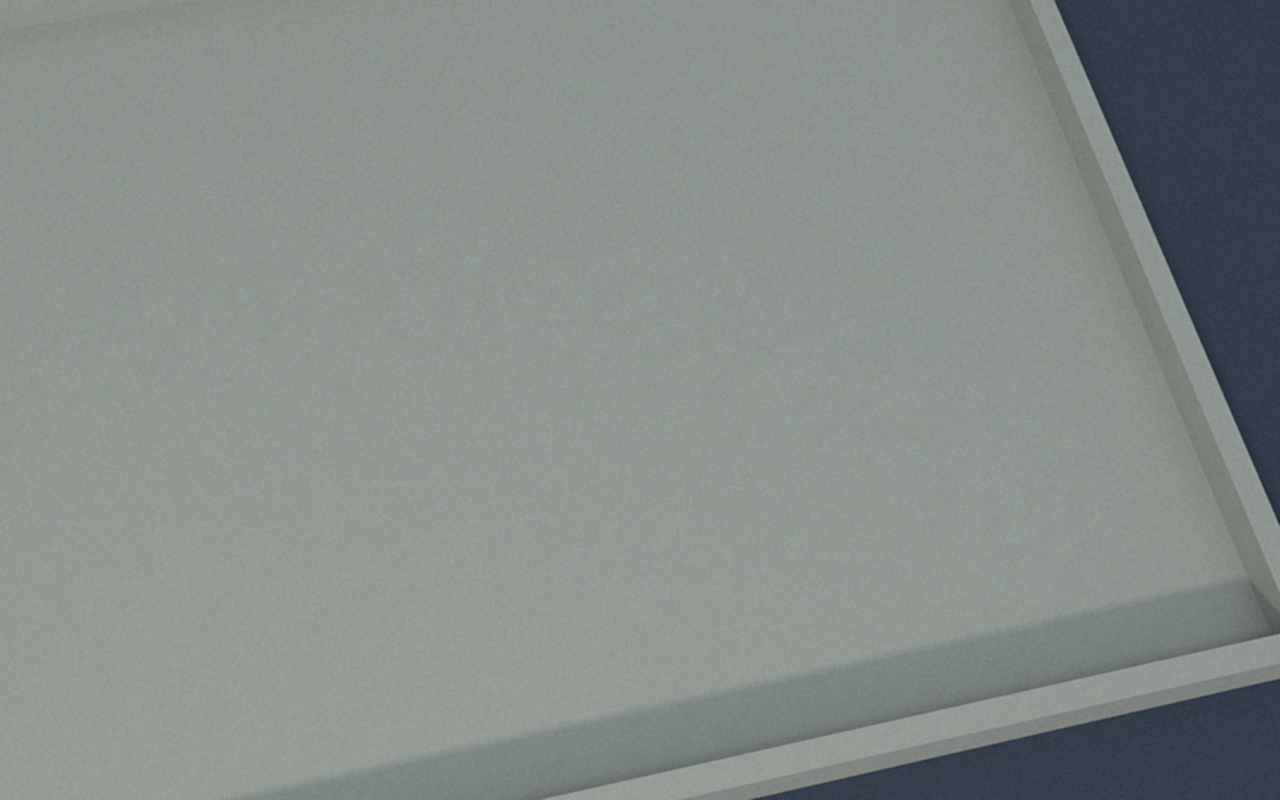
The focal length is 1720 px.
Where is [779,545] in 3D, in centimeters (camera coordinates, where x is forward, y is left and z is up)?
(30.3, -2.5, -2.6)

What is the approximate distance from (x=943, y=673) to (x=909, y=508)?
1.21 inches

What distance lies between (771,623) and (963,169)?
104 millimetres

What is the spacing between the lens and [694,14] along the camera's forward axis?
35.5 centimetres

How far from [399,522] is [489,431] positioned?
0.02m

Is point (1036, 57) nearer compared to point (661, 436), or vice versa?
point (661, 436)

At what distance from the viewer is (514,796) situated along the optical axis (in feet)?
0.92

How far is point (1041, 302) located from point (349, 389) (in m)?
0.13

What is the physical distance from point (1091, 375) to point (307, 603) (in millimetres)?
149

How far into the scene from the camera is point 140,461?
305 mm

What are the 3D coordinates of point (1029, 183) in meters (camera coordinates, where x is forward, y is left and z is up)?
(0.340, -0.077, 0.043)

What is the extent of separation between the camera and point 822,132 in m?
0.34

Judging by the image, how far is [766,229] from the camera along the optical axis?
0.33 m

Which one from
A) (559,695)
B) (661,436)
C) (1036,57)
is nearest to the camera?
(559,695)

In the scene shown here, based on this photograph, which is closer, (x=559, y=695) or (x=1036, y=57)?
(x=559, y=695)

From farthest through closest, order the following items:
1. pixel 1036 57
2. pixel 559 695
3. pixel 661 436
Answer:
pixel 1036 57
pixel 661 436
pixel 559 695

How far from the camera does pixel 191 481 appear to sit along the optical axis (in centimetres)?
30.3

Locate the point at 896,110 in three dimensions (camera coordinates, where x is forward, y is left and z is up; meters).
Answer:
(0.346, -0.052, 0.058)

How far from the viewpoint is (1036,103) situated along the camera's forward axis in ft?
1.14

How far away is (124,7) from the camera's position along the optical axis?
0.35 meters

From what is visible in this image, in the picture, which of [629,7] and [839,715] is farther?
[629,7]

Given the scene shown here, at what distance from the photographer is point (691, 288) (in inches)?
12.82

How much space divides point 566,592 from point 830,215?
93mm
